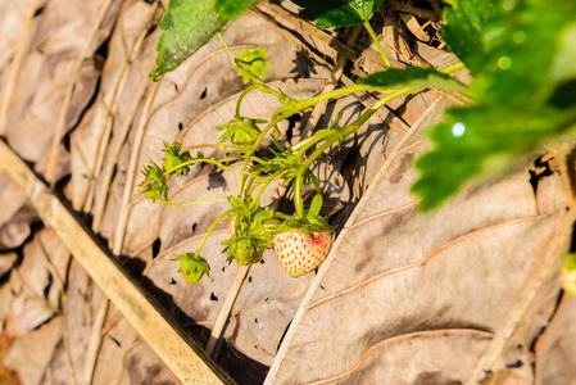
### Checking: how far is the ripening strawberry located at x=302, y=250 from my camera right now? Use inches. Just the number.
12.6

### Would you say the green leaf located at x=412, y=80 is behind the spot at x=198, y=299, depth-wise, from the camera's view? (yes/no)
No

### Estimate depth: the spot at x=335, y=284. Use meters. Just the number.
0.328

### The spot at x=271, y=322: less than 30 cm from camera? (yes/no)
No

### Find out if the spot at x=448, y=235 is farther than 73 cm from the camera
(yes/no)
No

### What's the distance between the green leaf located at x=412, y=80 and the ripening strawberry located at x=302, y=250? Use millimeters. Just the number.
104

